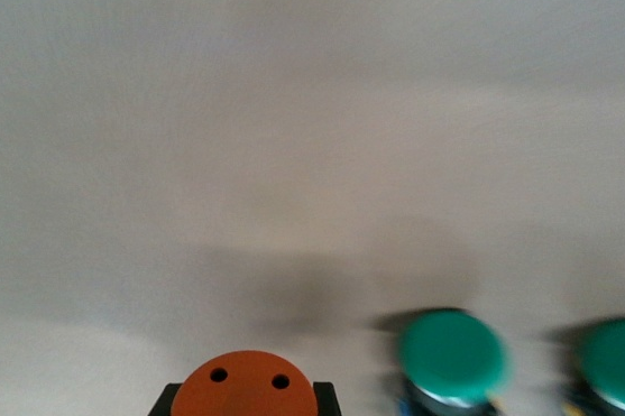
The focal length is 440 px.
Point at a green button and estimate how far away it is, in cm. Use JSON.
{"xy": [451, 353], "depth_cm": 15.9}
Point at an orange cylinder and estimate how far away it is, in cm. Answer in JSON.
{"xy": [245, 410], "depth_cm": 13.0}
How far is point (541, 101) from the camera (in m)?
0.122
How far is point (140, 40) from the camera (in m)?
0.120
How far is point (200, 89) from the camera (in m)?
0.127
